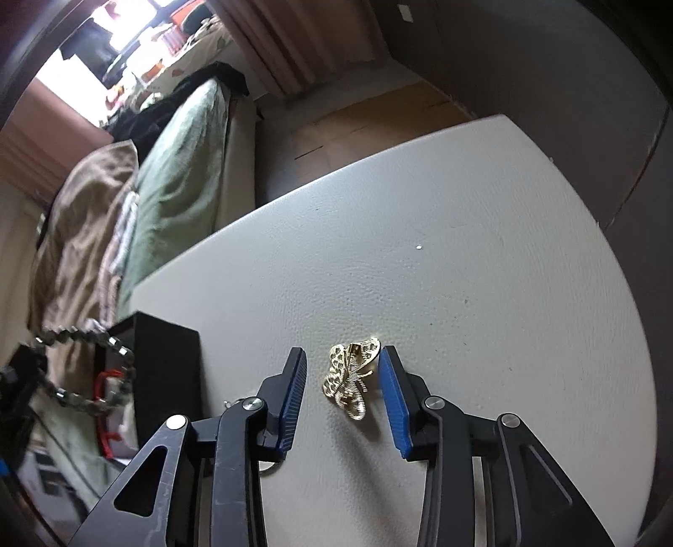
### how far away is the pale worktop at <463, 274> from the camera in this shot
[metres] Number only.
0.12

### If you stretched a string from the pale worktop at <463, 274> straight to the black box at <166, 370>, how long would it be, in metres? Number only.
0.19

### Which is at a greater distance from the camera, the point at <198, 287> or the point at <511, 380>?
point at <198, 287>

### Quick one: depth of the gold butterfly brooch at <351, 381>, in metres? Number only.
0.12

### Estimate the real-world distance between the point at <245, 288> and the gold butterfly brooch at <351, 381>. [metres] Number only.
0.10

